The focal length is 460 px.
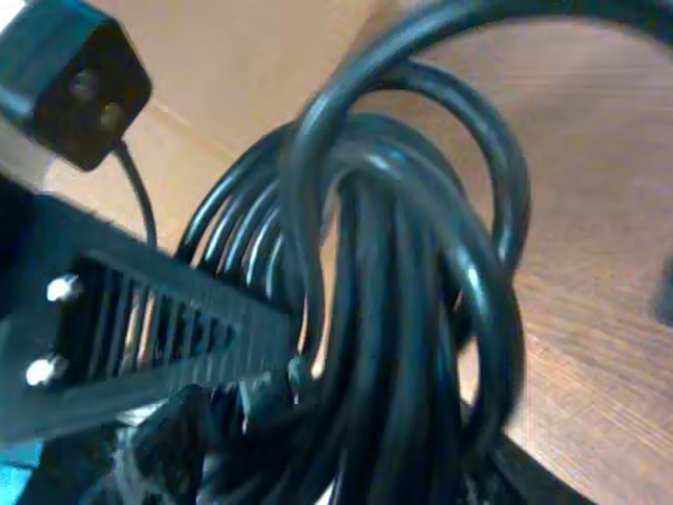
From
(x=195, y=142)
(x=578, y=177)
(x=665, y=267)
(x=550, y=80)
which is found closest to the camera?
(x=665, y=267)

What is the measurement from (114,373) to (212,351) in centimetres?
2.6

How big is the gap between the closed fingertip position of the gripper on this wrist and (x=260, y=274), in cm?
5.4

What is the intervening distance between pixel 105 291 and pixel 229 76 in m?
0.71

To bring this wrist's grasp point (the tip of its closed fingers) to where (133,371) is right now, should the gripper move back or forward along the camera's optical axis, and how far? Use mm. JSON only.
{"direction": "forward", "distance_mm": 24}

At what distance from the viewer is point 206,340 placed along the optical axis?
4.93 inches

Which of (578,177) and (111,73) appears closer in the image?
(111,73)

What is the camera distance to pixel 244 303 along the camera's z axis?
0.13 metres

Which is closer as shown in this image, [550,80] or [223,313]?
[223,313]

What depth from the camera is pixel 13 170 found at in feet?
0.49

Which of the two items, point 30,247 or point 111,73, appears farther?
point 111,73

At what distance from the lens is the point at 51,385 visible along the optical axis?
4.41 inches

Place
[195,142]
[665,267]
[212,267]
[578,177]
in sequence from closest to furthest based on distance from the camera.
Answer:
1. [212,267]
2. [665,267]
3. [578,177]
4. [195,142]

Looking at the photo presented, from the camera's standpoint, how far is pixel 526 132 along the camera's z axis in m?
0.39

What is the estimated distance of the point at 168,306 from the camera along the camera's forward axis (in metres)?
0.12

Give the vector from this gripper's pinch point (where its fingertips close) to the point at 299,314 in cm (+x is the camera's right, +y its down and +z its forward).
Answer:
(-0.8, -1.6, 3.8)

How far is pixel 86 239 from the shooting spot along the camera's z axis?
0.12 metres

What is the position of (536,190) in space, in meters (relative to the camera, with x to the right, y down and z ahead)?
(0.153, -0.048, 0.353)

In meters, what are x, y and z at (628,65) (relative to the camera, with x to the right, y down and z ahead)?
(0.218, -0.140, 0.343)

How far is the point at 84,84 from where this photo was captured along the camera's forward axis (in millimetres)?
142

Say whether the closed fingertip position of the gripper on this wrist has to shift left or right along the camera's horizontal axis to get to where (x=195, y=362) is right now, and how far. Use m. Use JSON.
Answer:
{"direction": "left", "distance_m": 0.035}

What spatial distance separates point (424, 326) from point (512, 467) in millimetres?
35

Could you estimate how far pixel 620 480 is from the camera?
0.748 ft

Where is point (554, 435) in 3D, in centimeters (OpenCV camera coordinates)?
(12.3, 10.3, 26.0)

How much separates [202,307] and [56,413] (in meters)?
0.04

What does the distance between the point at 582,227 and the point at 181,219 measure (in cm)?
64.7

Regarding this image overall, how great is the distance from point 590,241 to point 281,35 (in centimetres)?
64.6
